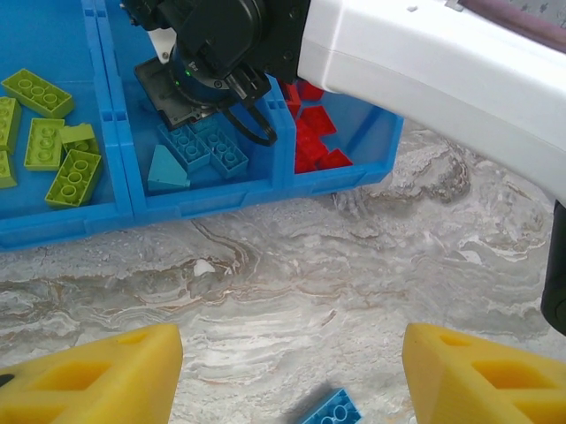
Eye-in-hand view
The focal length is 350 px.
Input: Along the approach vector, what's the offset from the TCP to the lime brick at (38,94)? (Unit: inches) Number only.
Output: 12.9
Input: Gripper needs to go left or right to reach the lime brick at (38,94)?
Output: left
